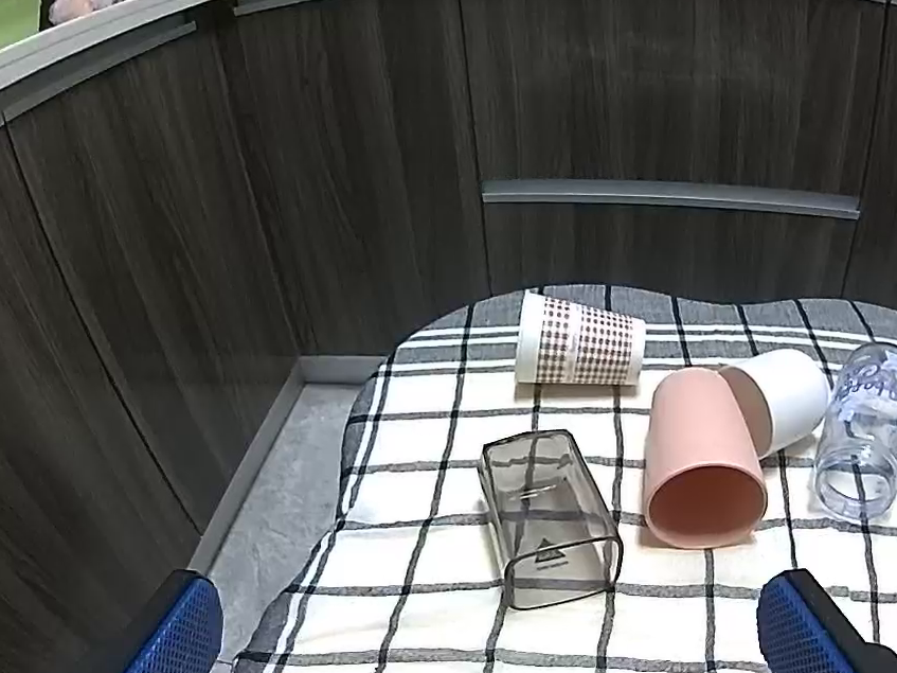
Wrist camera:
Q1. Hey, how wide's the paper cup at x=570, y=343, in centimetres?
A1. 5.8 cm

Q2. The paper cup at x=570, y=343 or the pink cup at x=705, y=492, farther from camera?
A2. the paper cup

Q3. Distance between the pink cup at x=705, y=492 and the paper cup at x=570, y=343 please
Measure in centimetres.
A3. 14.9 cm

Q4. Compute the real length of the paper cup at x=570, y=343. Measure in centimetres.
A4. 9.4 cm

